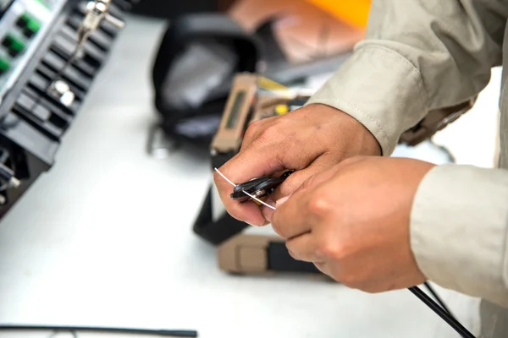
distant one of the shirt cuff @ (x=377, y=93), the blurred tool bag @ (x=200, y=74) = the blurred tool bag
